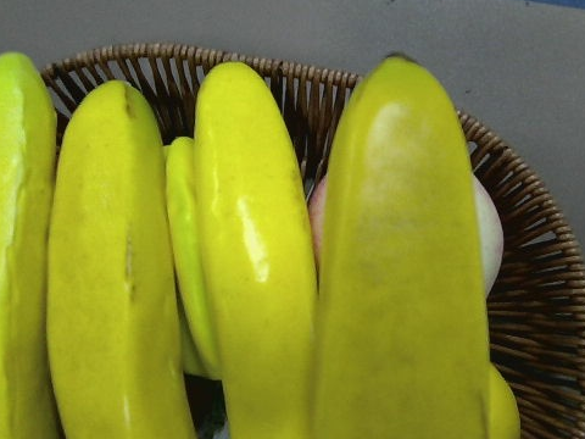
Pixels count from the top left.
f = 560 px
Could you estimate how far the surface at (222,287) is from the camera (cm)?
19.1 cm

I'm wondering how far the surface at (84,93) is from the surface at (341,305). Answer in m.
0.200 m

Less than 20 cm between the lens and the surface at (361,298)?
yep

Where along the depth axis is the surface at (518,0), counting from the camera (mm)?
285 mm

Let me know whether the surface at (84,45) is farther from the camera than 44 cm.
nope

